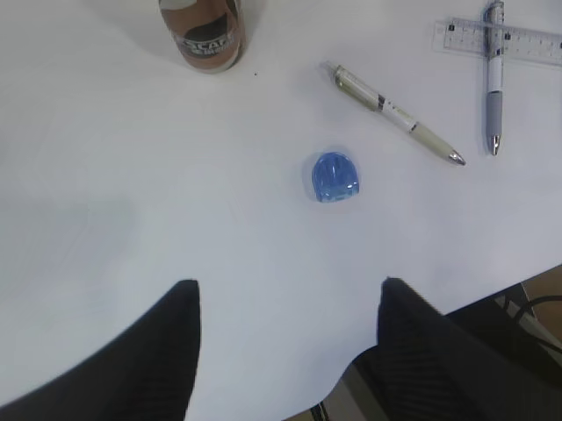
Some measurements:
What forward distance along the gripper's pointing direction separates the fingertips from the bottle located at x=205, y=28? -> 221 millimetres.
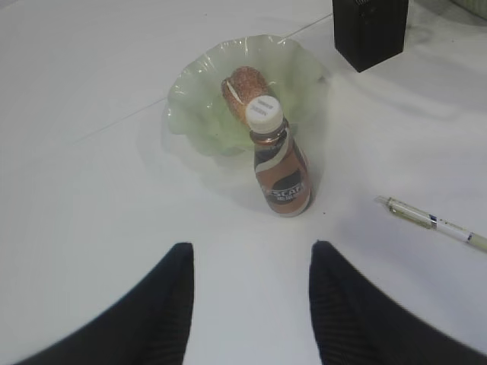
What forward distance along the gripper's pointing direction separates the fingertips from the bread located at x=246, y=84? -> 400 millimetres.
